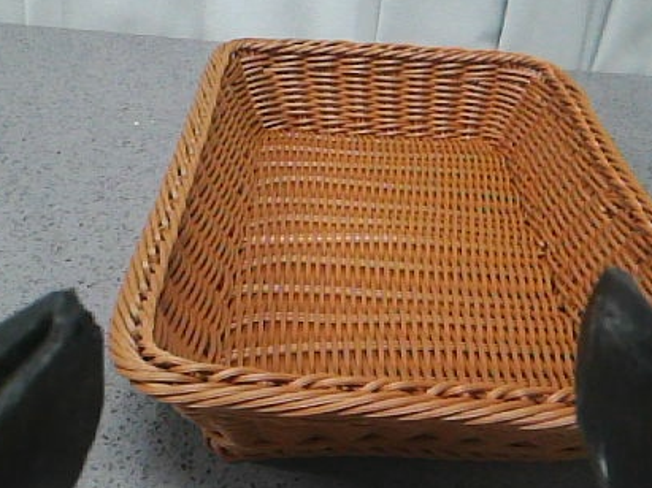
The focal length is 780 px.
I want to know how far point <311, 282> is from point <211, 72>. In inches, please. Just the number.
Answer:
6.4
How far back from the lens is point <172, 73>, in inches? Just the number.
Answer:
25.2
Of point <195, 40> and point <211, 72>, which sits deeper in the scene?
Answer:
point <195, 40>
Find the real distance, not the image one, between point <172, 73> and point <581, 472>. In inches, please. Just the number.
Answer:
17.9
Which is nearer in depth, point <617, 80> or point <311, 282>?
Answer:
point <311, 282>
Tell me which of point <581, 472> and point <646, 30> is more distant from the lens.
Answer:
point <646, 30>
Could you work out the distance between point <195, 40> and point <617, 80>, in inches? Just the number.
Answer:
15.5
